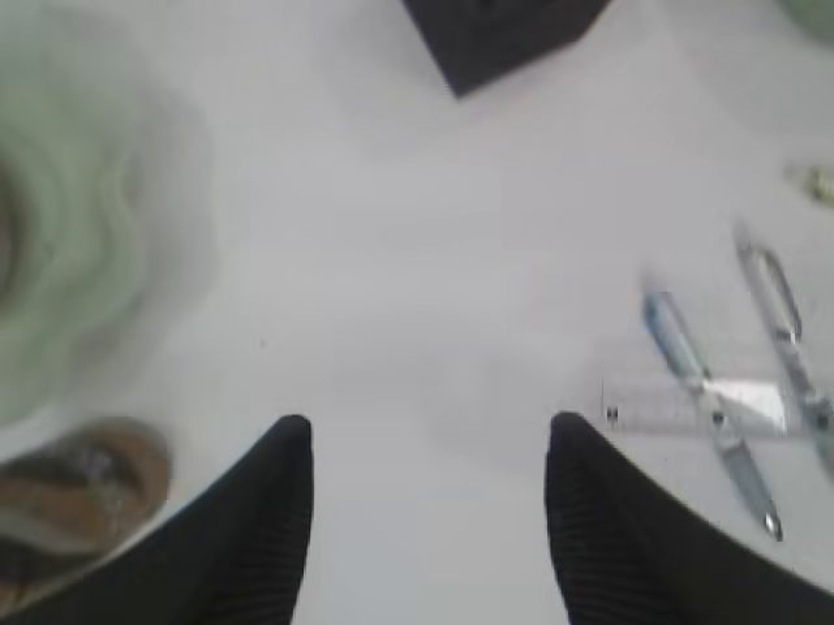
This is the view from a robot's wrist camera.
- lateral move to align with the pen at 661,315: 11.3 cm to the right
- gripper advance to level with the pen at 661,315: 18.1 cm
